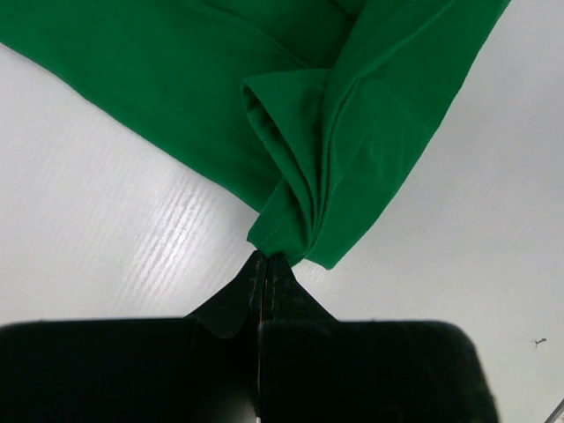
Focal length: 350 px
Let me know the depth of the spot at pixel column 426, row 77. 0.222 meters
Determine the additional camera distance of the spot at pixel column 295, row 272 over the spot at pixel column 158, row 79. 0.055 meters
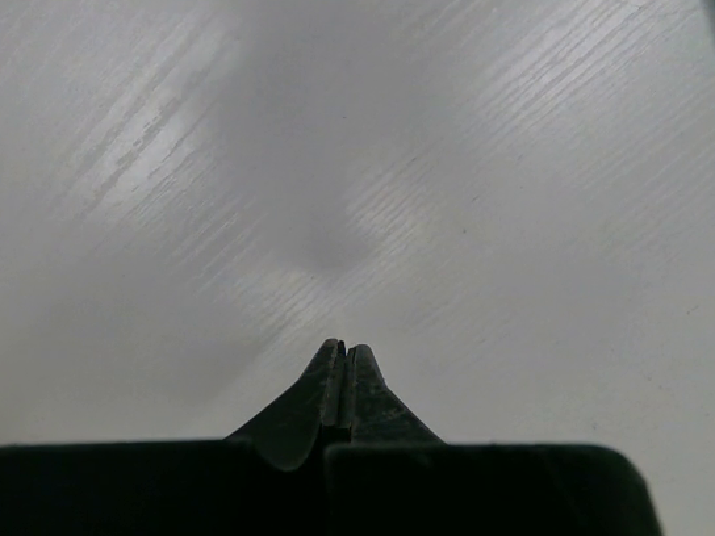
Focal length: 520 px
Let me know the depth of the spot at pixel column 427, row 30. 0.146 meters
Determine the additional camera distance of the spot at pixel column 279, row 377 over the spot at pixel column 34, row 246. 0.031 meters
